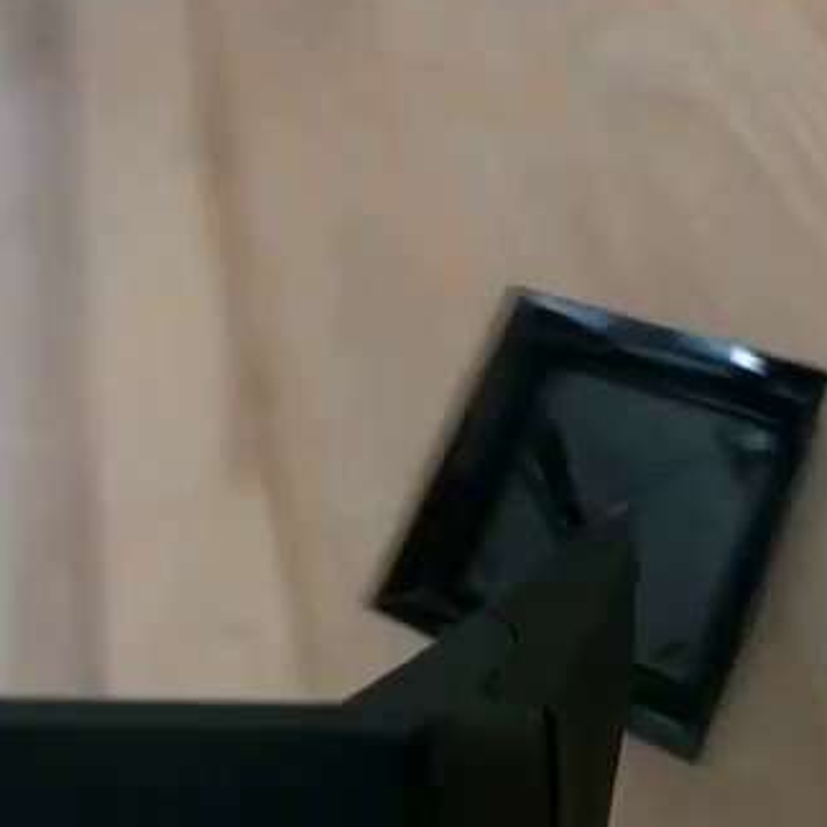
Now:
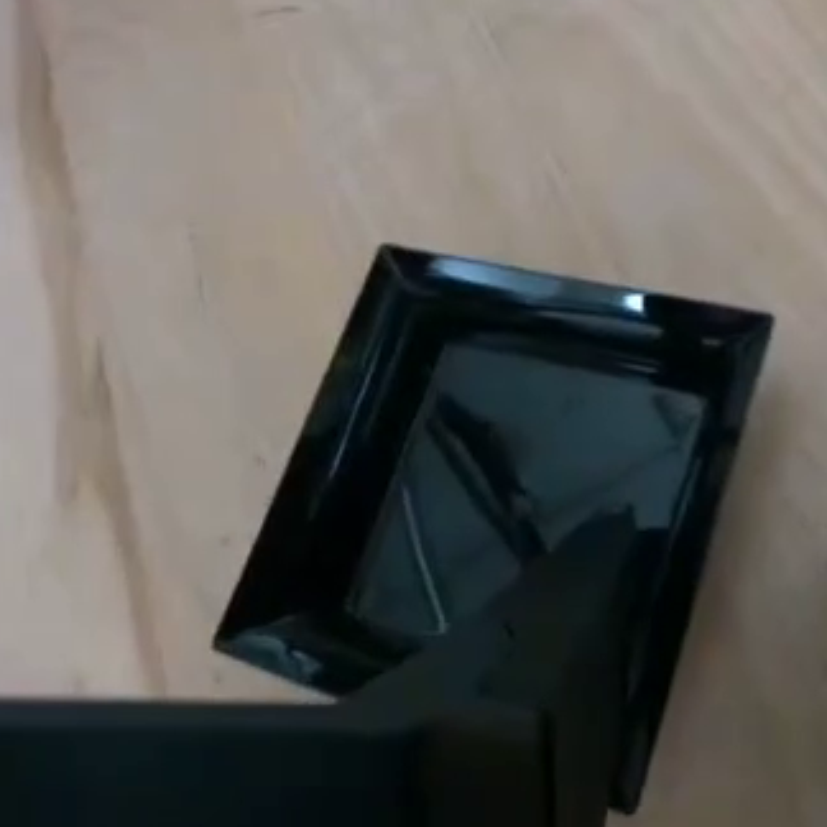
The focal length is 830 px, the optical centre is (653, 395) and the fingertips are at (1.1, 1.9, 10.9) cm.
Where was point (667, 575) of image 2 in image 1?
[734, 585]
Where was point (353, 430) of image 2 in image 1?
[483, 436]
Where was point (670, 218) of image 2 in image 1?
[753, 278]
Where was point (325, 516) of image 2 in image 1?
[458, 507]
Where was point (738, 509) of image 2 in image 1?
[798, 534]
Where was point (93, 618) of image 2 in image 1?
[254, 576]
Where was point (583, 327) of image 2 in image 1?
[675, 369]
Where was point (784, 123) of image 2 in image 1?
out of view
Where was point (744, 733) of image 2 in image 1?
[790, 718]
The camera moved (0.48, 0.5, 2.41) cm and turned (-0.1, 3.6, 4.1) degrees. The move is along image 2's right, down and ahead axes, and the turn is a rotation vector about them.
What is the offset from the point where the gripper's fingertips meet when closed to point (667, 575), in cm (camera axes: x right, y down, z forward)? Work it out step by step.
Same point in image 1: (734, 585)
Lens distortion: small
Without the rotation = (734, 585) rotated by (0.1, -3.6, -4.1) degrees = (695, 578)
Disparity in x = 695 - 667 = 28 px
Pixels from centre = 695 - 653 = 42 px
Depth = (focal length * move right - pixels from centre * move ahead) / disparity = (830 * 0.48 - 42 * 2.41) / 28 = (398.4 - 101.22) / 28 = 297.18 / 28 = 10.6 cm
Right of the camera = (x - centre x) * depth / focal length = (667 - 653) * 10.6 / 830 = 0.2 cm
Down from the camera = (y - centre y) * depth / focal length = (575 - 395) * 10.6 / 830 = 2.3 cm
From the fingertips = (right, down, depth) - fingertips = (0.2, 2.3, 10.6) - (1.1, 1.9, 10.9) = (-0.9, 0.4, -0.3) cm
If I closed now, would that point be between the fingertips? yes
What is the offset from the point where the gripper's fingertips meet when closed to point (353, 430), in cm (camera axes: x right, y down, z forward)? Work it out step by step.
Same point in image 1: (483, 436)
Lens distortion: small
Without the rotation = (483, 436) rotated by (0.1, -3.6, -4.1) degrees = (431, 449)
Disparity in x = 431 - 353 = 78 px
Pixels from centre = 431 - 653 = -222 px
Depth = (focal length * move right - pixels from centre * move ahead) / disparity = (830 * 0.48 - (-222) * 2.41) / 78 = (398.4 - (-535.02)) / 78 = 933.42 / 78 = 12.0 cm
Right of the camera = (x - centre x) * depth / focal length = (353 - 653) * 12.0 / 830 = -4.3 cm
Down from the camera = (y - centre y) * depth / focal length = (430 - 395) * 12.0 / 830 = 0.5 cm
From the fingertips = (right, down, depth) - fingertips = (-4.3, 0.5, 12.0) - (1.1, 1.9, 10.9) = (-5.4, -1.4, 1.1) cm
If I closed now, would that point be between the fingertips? no
